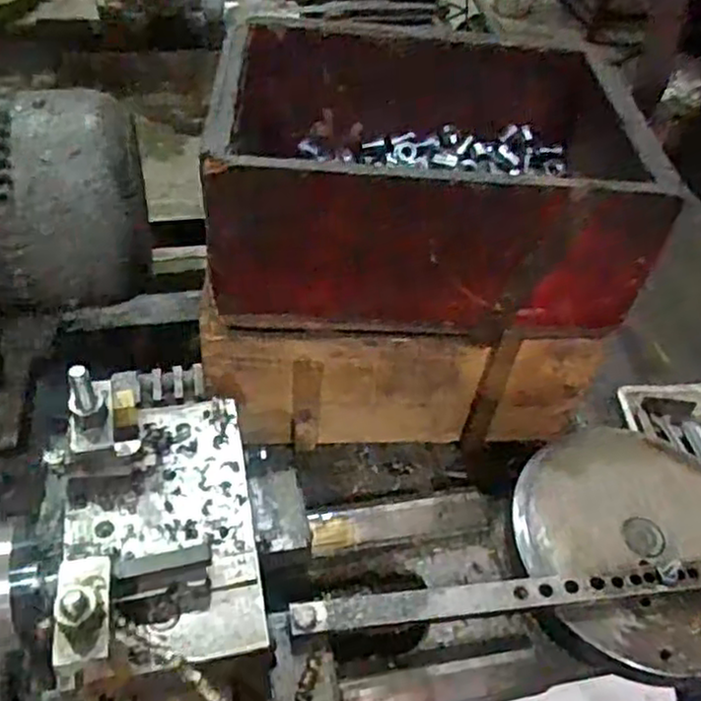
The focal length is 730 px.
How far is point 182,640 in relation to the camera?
1.322 feet

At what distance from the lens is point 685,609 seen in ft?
1.61

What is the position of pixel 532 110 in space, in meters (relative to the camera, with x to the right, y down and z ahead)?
(0.179, -0.235, 0.708)

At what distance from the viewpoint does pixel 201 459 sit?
48.3 centimetres

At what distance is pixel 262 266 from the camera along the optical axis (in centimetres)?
55.7

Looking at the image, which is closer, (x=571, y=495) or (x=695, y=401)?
(x=571, y=495)

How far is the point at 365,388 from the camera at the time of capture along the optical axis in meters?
0.67

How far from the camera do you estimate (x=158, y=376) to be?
0.55 m

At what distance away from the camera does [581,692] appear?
56.1 centimetres

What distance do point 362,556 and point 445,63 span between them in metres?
0.47

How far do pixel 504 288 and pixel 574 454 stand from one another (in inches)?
5.59

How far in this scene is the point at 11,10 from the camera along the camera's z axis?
112.4cm

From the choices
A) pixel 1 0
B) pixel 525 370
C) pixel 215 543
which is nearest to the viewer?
pixel 215 543

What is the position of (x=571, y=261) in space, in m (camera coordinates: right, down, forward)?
(0.170, -0.069, 0.559)

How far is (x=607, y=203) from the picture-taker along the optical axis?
0.51m

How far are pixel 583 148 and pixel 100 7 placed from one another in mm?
808

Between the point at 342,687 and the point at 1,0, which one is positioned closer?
the point at 342,687

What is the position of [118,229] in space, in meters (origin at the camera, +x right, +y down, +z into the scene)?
(-0.194, -0.102, 0.609)

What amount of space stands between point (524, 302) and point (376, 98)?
286 mm

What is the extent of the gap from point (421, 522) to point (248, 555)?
0.16m

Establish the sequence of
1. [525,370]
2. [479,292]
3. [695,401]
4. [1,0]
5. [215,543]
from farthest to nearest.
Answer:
[1,0] → [695,401] → [525,370] → [479,292] → [215,543]

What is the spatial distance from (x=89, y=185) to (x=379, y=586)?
1.288 ft

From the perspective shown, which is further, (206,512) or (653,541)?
(653,541)
